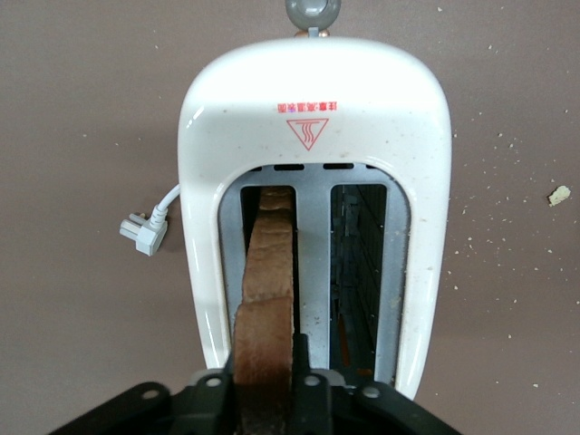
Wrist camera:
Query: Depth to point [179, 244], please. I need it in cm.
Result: around 34.3 cm
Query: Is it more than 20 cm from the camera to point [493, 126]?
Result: yes
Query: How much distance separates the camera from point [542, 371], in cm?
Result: around 38.7 cm
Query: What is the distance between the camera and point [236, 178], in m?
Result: around 0.155 m
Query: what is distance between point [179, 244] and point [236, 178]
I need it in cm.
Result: around 21.1 cm
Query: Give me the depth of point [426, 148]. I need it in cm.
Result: around 14.6 cm
